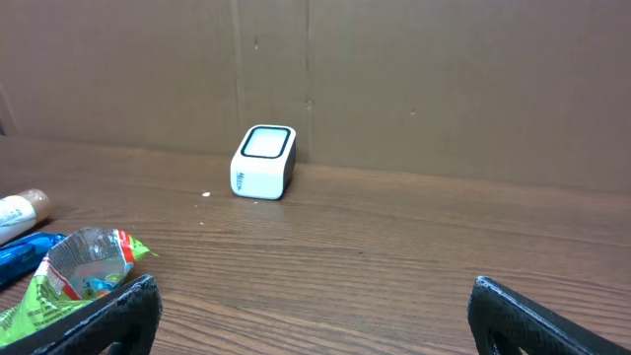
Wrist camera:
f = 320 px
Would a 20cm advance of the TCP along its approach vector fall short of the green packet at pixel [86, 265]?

No.

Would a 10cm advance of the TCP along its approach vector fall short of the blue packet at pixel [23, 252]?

Yes.

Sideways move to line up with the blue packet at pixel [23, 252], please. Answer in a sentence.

The lateral move that lines the hand up with the blue packet at pixel [23, 252] is 32.2cm to the left.

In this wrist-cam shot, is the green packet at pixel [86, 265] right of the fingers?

No.

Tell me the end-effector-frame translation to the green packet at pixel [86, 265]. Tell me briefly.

You'd move 22.1cm to the left, 13.6cm down and 17.0cm forward.

